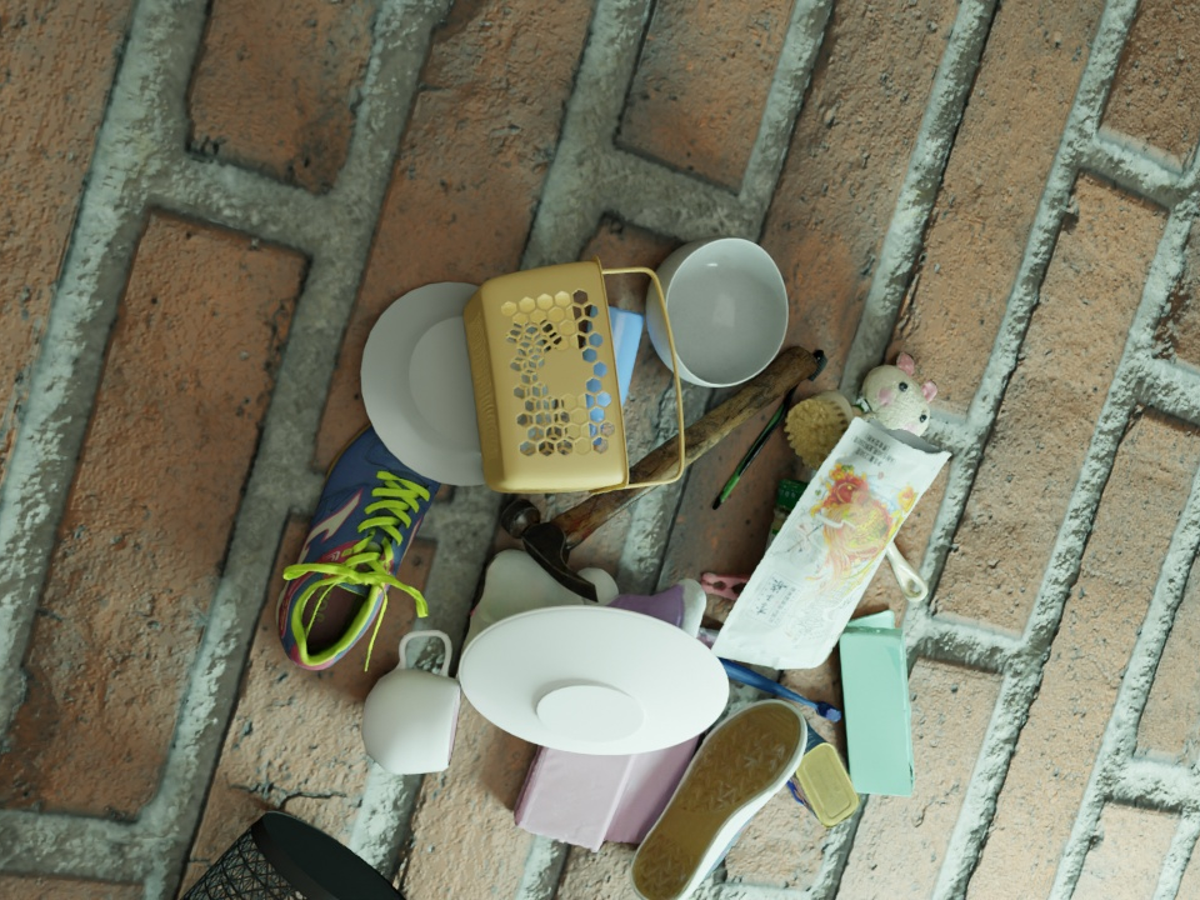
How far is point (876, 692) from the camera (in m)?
1.173
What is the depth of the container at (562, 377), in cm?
93.1
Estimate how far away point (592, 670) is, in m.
0.952
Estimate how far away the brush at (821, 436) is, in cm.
114.5
